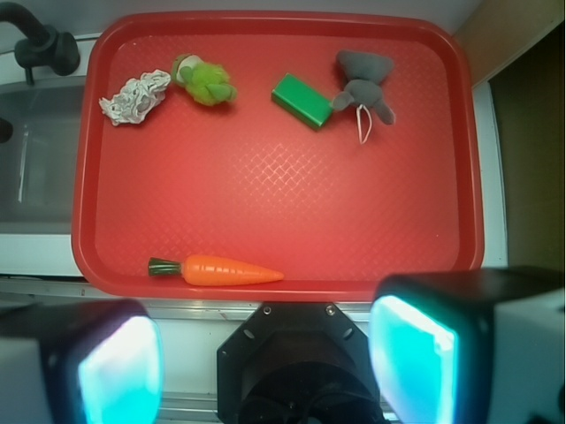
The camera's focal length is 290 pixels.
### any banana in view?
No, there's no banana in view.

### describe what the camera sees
A red tray holding a toy carrot, a green block, a grey plush, a green fuzzy toy and a crumpled whitish wad, with a sink to the left and glowing gripper fingers at the bottom.

### If I'm looking through this camera, how far away is the orange carrot at (216, 269)?
Approx. 0.271 m.

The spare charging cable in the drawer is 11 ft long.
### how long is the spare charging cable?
The spare charging cable is 11 ft long.

### How far back from the lens is the spot at pixel (532, 261)?
Approx. 0.287 m.

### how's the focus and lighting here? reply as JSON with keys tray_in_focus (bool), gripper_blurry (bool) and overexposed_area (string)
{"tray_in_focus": true, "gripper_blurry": true, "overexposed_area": "glowing cyan gripper fingers"}

### Quick one: depth of the green plush toy at (206, 79)?
Approx. 0.268 m.

### Quick one: depth of the white paper at (135, 96)?
Approx. 0.264 m.

